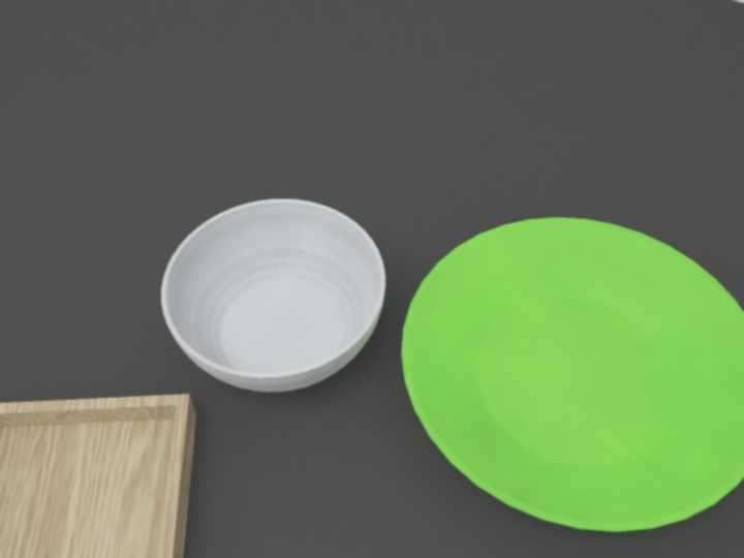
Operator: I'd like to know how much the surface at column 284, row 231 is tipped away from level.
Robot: 67°
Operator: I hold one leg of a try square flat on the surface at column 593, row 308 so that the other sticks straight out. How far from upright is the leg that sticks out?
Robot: 1°
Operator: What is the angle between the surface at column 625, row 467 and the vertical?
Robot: 63°
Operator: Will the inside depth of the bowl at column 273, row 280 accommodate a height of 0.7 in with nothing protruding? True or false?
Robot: true
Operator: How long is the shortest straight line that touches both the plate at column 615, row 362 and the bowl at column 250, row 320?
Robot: 0.5 in
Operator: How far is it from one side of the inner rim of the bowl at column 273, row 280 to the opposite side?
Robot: 3.7 in
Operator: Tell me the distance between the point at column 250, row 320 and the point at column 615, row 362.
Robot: 6.8 in
